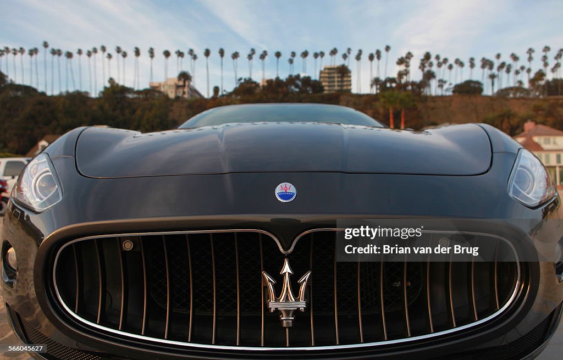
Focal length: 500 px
depth from camera for the chrome grille near (236, 291)
Measure in cm. No need to be exact.

Maybe 129 centimeters.

camera to the grille badge holder distance pls
Measure in cm. No need to be exact.

Approximately 122 centimeters.

Report the depth value at the chrome grille trim. Measure in cm. No need to be exact.

120 centimeters, roughly.

At what distance from the camera does the car hood appear? Measure in cm. No need to be exact.

Looks like 146 centimeters.

